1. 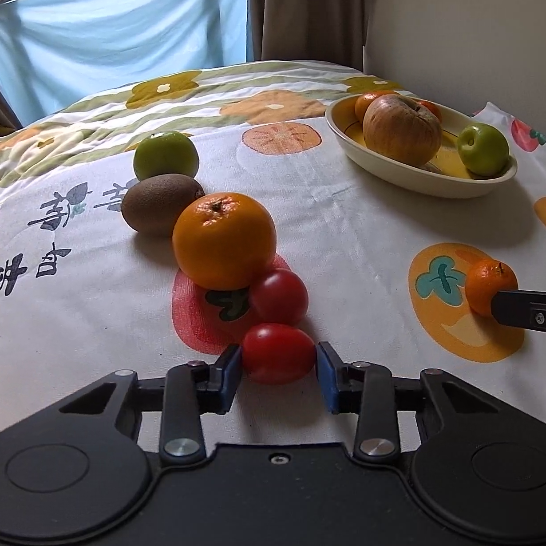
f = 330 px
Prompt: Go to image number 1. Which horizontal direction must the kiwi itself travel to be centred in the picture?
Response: right

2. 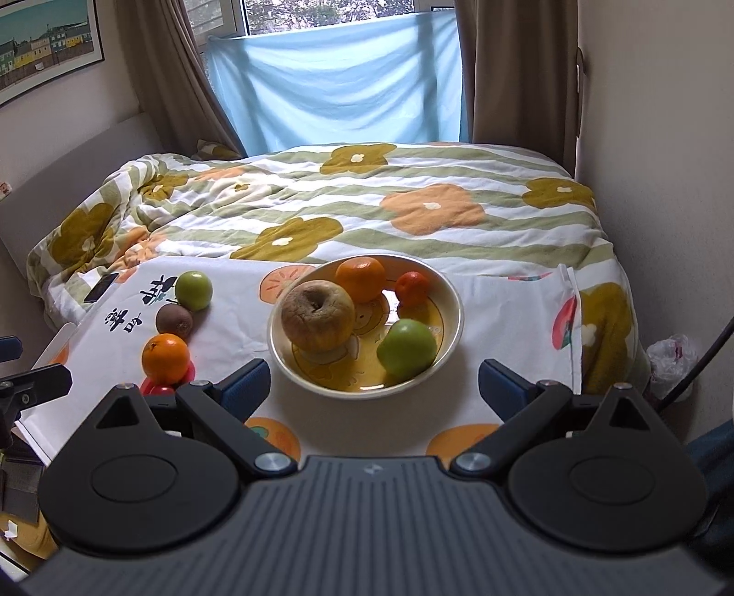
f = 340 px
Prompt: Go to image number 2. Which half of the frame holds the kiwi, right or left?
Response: left

